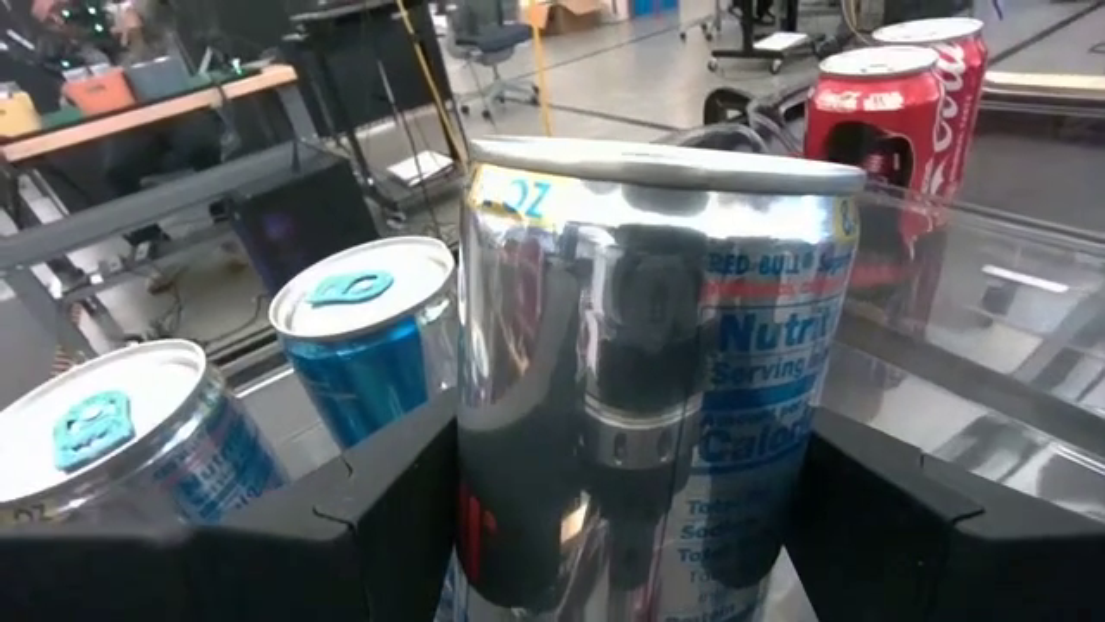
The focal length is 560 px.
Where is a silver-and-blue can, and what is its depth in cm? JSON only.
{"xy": [656, 361], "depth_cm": 6.7}
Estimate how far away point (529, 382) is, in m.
0.072
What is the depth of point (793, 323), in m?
0.068
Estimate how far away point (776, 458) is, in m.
0.075
